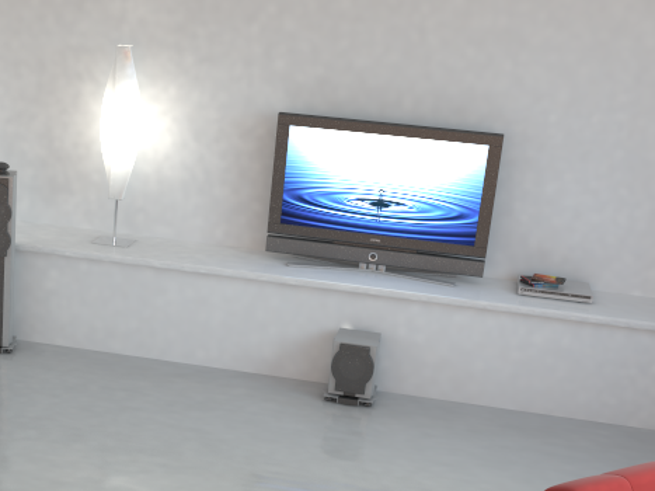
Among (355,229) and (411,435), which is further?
(355,229)

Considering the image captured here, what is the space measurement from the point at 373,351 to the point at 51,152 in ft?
8.62

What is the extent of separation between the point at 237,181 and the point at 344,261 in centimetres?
86

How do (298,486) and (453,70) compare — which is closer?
(298,486)

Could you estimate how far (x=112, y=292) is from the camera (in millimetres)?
7742

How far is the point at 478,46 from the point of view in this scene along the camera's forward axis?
25.5 ft

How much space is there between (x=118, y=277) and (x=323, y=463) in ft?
6.77

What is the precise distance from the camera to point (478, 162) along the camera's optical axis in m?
7.67

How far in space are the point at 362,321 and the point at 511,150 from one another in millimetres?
1401

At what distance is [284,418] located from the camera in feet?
22.9

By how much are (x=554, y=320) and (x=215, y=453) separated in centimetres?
227

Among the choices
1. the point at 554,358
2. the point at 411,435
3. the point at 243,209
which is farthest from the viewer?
the point at 243,209

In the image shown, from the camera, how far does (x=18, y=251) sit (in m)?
7.77

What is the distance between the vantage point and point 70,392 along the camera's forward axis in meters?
7.03

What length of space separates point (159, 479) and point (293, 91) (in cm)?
296

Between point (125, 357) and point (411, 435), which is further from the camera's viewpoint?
point (125, 357)

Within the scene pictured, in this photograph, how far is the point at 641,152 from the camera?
25.5 feet

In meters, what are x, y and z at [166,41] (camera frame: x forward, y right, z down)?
(7.99, -1.03, -1.29)

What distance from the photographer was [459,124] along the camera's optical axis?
7883 mm

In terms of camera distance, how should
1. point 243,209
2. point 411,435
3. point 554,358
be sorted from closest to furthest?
point 411,435
point 554,358
point 243,209

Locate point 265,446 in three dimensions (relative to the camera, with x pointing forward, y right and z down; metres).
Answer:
(6.54, -0.32, 1.06)

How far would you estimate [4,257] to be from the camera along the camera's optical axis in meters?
7.45

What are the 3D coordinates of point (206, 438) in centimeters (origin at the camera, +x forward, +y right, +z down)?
(656, -64, 103)
